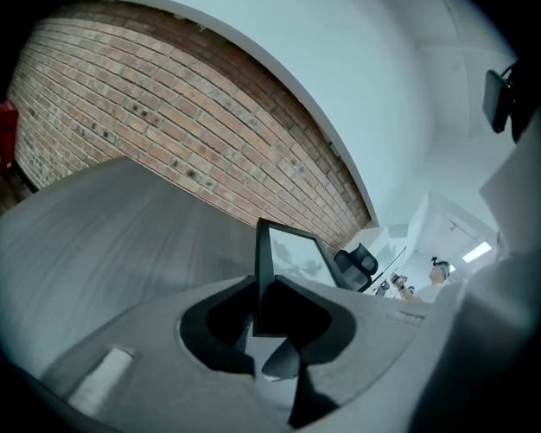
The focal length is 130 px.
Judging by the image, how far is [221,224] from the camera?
1.954 ft

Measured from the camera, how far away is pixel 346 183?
87.9 cm

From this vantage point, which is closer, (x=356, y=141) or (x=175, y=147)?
(x=175, y=147)

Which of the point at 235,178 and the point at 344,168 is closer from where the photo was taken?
the point at 235,178

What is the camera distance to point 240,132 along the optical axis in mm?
534

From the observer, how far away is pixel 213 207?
65.5 centimetres

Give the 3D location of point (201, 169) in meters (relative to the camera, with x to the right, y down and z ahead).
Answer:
(-0.331, -0.225, 0.565)

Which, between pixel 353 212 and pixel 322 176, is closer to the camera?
pixel 322 176

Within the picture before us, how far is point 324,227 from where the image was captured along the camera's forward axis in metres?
1.042

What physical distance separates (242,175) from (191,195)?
11.08 inches

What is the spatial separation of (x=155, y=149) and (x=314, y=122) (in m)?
0.813

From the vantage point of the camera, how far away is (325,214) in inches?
38.14

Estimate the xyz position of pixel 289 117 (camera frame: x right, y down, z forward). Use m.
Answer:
(0.094, -0.497, 0.554)

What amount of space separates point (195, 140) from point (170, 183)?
242 mm

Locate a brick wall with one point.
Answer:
(166, 105)

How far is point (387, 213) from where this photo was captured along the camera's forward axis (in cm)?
104.4

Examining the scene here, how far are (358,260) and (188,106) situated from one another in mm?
1577

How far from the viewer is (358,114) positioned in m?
0.504
